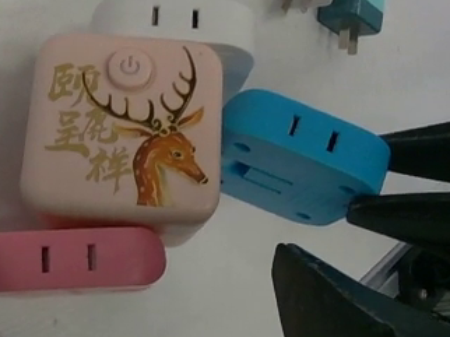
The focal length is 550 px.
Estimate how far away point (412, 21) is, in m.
0.451
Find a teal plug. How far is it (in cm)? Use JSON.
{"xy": [352, 16], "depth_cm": 32.9}
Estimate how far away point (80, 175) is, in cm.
15.0
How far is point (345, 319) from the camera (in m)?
0.096
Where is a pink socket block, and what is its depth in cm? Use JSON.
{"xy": [123, 257], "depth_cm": 15.1}
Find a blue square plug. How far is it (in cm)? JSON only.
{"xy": [296, 162], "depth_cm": 16.6}
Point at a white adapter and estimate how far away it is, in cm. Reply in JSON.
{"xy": [215, 23], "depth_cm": 17.2}
